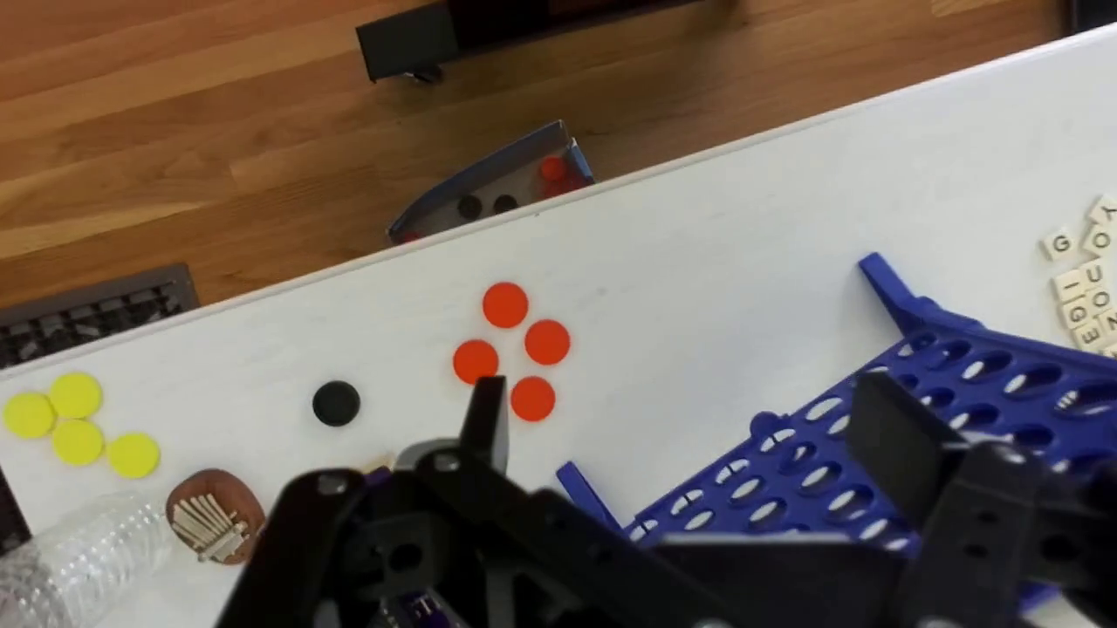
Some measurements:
A gripper closing on the black disc seen at (336, 402) needs an opening of about 3.5 cm.
Of the open box seen at (482, 174) and the brown thumb piano seen at (214, 515), the one farther from the camera is the open box.
From the lens, the black disc seen at (336, 402) is about 45.4 cm away.
